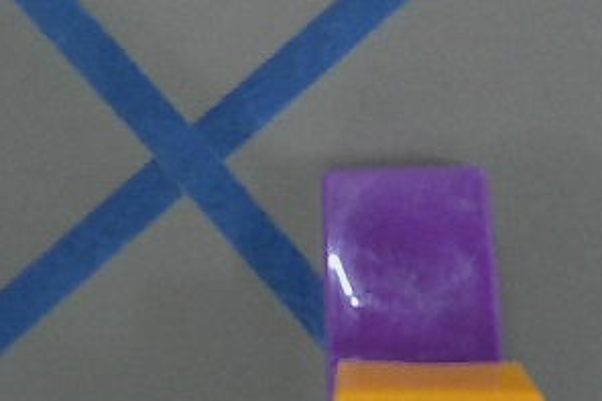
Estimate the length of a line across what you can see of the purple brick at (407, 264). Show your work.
True span ~ 3.1 cm
Endpoints: (327, 267), (495, 262)
Span in the image = sqrt((495 - 327)**2 + (267 - 262)**2) = 168 px
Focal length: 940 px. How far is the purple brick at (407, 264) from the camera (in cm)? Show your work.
Distance from the camera = focal length * true span / span in the image = 940 * 3.1 / 168 = 17.3 cm
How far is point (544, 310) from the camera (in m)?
0.195
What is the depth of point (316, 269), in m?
0.194
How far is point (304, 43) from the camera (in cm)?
19.4
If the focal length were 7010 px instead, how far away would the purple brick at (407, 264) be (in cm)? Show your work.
Distance from the camera = focal length * true span / span in the image = 7010 * 3.1 / 168 = 129.4 cm
